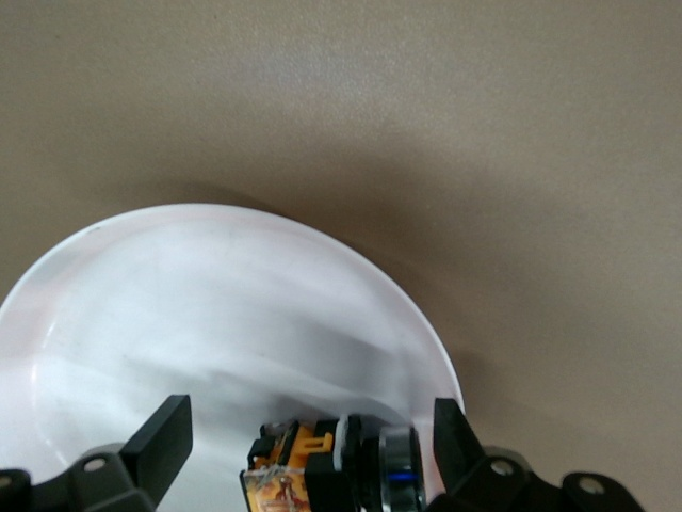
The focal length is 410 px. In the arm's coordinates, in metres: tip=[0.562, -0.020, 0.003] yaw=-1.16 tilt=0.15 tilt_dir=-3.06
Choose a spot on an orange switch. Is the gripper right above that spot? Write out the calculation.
Orange switch: at (320, 474)
Where the gripper would land: (316, 406)
Gap right in the image ≈ 0.004 m
Gap up in the image ≈ -0.007 m
Image right, in the arm's axes = (cos(yaw), sin(yaw)) = (cos(-1.16), sin(-1.16)) = (0.399, -0.917)
Image up, in the arm's axes = (-sin(yaw), cos(yaw)) = (0.917, 0.399)
Move = gap right · image right + gap up · image up = 0.004 · (0.399, -0.917) + (-0.007) · (0.917, 0.399) = (-0.005, -0.006) m
New position = tip + move = (0.562, -0.020) + (-0.005, -0.006) = (0.557, -0.026) m
Length of the move = √((-0.005)² + (-0.006)²) = 0.008 m
Lined up (within 0.02 m)? 0.008 < 0.02, so yes
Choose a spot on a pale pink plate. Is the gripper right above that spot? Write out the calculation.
Pale pink plate: at (213, 308)
Where the gripper would land: (316, 406)
Gap right in the image ≈ -0.038 m
Gap up in the image ≈ 0.041 m
Image right, in the arm's axes = (cos(yaw), sin(yaw)) = (cos(-1.16), sin(-1.16)) = (0.399, -0.917)
Image up, in the arm's axes = (-sin(yaw), cos(yaw)) = (0.917, 0.399)
Move = gap right · image right + gap up · image up = -0.038 · (0.399, -0.917) + 0.041 · (0.917, 0.399) = (0.022, 0.051) m
New position = tip + move = (0.562, -0.020) + (0.022, 0.051) = (0.584, 0.031) m
Length of the move = √(0.022² + 0.051²) = 0.056 m
Lined up (within 0.02 m)? 0.056 ≥ 0.02, so no
